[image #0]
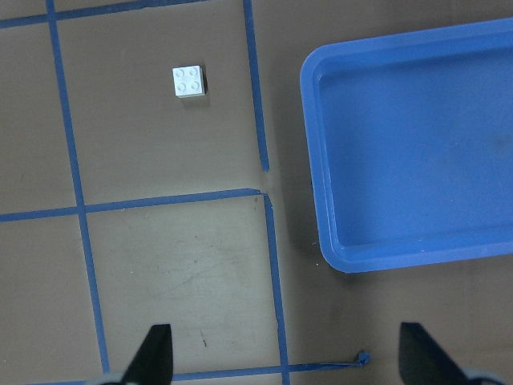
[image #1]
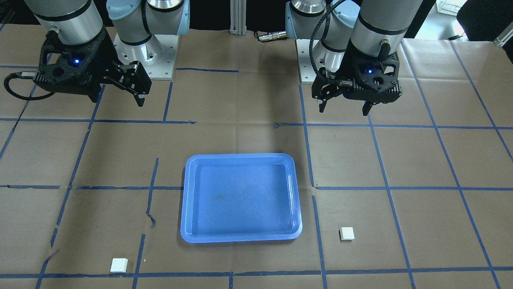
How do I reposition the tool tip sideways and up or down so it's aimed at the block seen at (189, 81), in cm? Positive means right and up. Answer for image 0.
[-9.7, 15.9]
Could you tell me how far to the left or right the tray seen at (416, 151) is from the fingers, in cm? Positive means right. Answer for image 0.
17.8
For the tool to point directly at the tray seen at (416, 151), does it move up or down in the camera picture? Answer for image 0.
up
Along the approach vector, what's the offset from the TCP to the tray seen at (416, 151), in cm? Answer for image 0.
30.7
